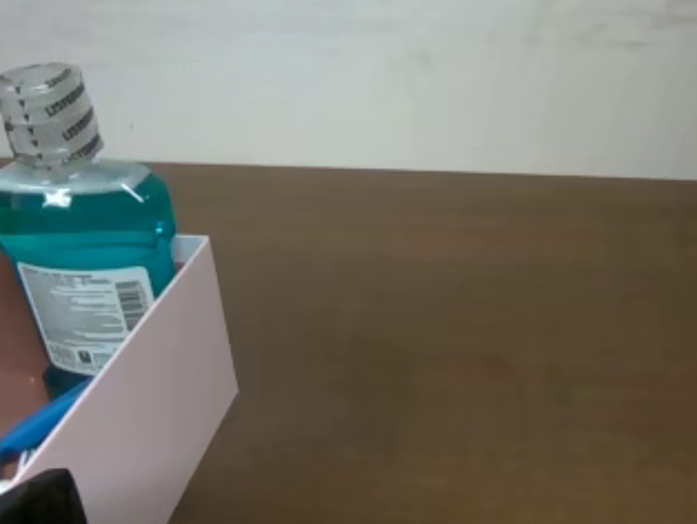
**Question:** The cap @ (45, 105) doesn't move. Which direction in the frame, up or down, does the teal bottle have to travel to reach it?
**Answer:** Up.

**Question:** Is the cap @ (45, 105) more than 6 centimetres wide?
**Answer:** No.

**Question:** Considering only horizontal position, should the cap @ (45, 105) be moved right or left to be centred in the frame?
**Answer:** Right.

